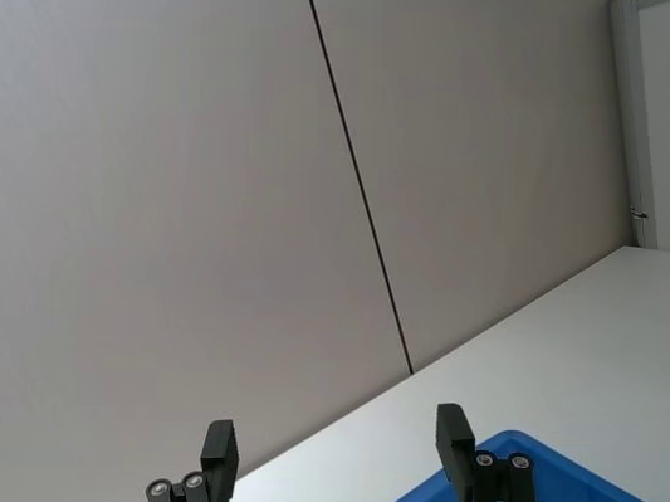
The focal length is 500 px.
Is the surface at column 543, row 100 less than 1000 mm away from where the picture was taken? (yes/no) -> Yes.
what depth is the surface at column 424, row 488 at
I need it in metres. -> 0.335 m.
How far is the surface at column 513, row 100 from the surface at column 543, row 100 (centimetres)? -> 5.5 cm.
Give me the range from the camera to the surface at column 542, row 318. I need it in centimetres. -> 64.2 cm.
